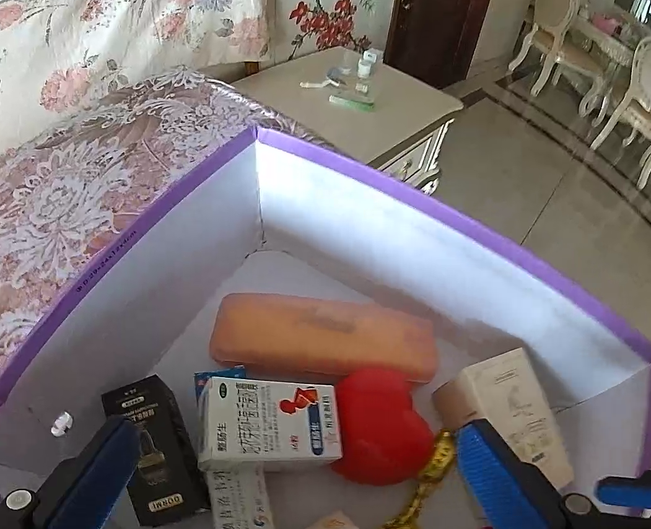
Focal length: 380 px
[request] i need the depth for the spot at pixel column 473, row 61
A. 453 mm
B. 1986 mm
C. 948 mm
[reply] B.
[request] what is distance of the spot at pixel column 228, row 97 to the camera
A. 443 mm
B. 916 mm
[reply] A.
[request] Could you estimate how far the spot at pixel column 499, row 39 is from the camera?
A. 2081 mm
B. 4443 mm
[reply] A.
[request] Of the spot at pixel column 610, row 179 and the spot at pixel column 588, row 414, which one is farther from the camera?
A. the spot at pixel column 588, row 414
B. the spot at pixel column 610, row 179
[reply] B.
[request] For the log: distance between the spot at pixel column 588, row 414 and the spot at pixel column 610, row 179?
A. 2318 mm
B. 1227 mm
[reply] A.
[request] So which is further, the spot at pixel column 280, row 235 or the spot at pixel column 217, row 227?
A. the spot at pixel column 217, row 227
B. the spot at pixel column 280, row 235
[reply] B.
